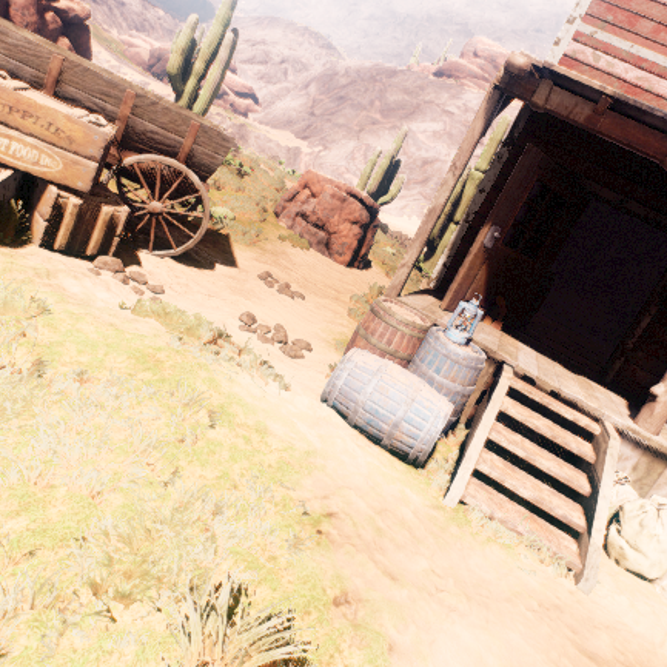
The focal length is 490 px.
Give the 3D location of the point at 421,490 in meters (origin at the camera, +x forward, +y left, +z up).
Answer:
(3.91, -0.71, -1.23)

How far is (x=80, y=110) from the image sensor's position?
472cm

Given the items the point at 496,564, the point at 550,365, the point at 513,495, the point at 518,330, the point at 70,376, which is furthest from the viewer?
the point at 518,330

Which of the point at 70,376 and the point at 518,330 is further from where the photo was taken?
the point at 518,330

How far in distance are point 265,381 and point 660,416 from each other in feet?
13.2

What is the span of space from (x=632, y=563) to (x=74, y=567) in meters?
4.32

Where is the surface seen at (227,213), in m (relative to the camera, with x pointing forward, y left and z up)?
(8.83, 1.82, 2.14)

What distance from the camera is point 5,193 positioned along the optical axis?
4384 mm

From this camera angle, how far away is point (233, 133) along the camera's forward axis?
113 feet

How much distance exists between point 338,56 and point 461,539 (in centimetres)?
7200

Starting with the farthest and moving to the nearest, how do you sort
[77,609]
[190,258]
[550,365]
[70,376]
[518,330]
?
[518,330] → [190,258] → [550,365] → [70,376] → [77,609]

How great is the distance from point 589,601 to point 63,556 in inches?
135

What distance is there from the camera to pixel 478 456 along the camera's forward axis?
4126 millimetres

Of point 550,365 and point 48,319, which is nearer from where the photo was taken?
point 48,319

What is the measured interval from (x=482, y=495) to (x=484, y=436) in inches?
19.5

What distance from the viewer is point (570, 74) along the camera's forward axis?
4.29 metres

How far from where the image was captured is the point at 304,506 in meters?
3.10

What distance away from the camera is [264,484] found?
10.0 ft

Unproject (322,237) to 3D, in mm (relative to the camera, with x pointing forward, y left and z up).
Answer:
(10281, 177, 2014)

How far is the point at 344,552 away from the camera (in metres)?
2.93

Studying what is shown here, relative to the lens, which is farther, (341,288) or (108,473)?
(341,288)

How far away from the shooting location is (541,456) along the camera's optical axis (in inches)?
176

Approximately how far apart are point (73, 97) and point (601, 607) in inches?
259
